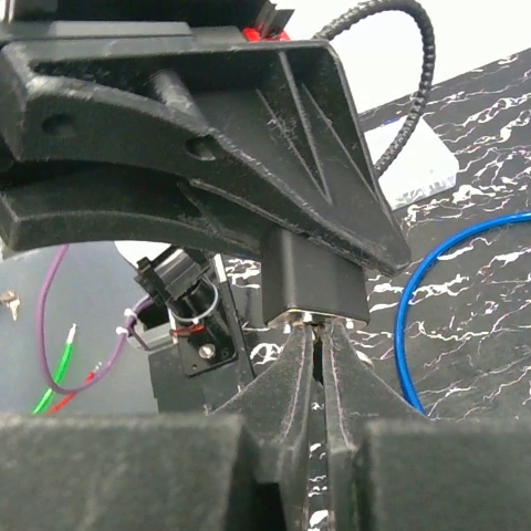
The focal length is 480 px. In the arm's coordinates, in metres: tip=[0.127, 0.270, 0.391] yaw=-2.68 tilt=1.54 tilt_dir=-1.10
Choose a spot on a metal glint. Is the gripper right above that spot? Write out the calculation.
Metal glint: at (311, 321)
Spot straight below the gripper: (318, 331)
Offset right in the picture: about 0.000 m
Offset up in the picture: about -0.001 m
Picture right, in the arm's axes = (cos(yaw), sin(yaw)) = (cos(-2.68), sin(-2.68)) = (-0.895, -0.445)
Picture up, in the arm's axes = (-sin(yaw), cos(yaw)) = (0.445, -0.895)
Move = offset right * picture right + offset up * picture up = 0.000 * (-0.895, -0.445) + (-0.001) * (0.445, -0.895) = (0.000, 0.001) m
Goal = tip + move = (0.127, 0.270) + (0.000, 0.001) = (0.127, 0.271) m
Length of the move = sqrt(0.000^2 + 0.001^2) = 0.001 m
Lined up (within 0.02 m)? 0.001 < 0.02, so yes
